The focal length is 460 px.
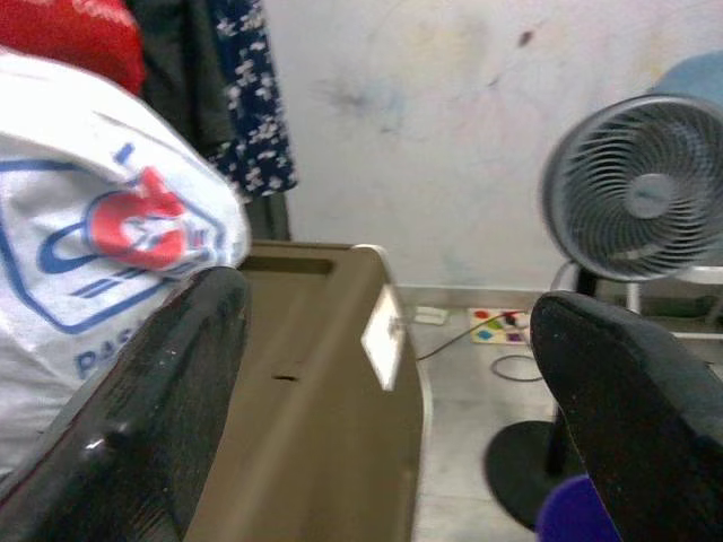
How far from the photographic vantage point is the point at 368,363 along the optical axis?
1.138 ft

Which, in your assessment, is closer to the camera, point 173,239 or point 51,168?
point 51,168

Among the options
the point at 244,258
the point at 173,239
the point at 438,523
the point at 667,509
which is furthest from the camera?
the point at 438,523

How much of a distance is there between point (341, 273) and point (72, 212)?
0.202m

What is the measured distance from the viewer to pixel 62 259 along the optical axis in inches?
10.00

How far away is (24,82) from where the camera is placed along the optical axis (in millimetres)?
273

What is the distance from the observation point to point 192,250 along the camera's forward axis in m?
0.309

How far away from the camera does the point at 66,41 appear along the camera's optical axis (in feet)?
1.152

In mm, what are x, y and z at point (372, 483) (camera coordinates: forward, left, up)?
(314, -6, -146)

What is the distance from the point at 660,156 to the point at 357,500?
60.7cm

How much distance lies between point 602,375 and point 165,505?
0.229 feet

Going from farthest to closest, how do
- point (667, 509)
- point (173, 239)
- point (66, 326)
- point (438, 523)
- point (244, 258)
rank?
point (438, 523), point (244, 258), point (173, 239), point (66, 326), point (667, 509)

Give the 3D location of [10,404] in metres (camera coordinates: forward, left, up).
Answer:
(0.225, 0.175, -0.066)

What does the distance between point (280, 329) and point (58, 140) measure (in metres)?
0.182

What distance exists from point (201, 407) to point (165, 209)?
0.848 feet

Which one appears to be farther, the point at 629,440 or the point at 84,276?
the point at 84,276

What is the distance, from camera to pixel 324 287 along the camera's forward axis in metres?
0.390

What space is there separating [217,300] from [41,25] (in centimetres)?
37.6

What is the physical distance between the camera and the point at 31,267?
240 millimetres

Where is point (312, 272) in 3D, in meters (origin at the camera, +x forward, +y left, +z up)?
(0.421, 0.048, -0.001)

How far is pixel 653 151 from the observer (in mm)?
618

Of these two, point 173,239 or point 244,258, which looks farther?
point 244,258

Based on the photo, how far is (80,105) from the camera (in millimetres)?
310
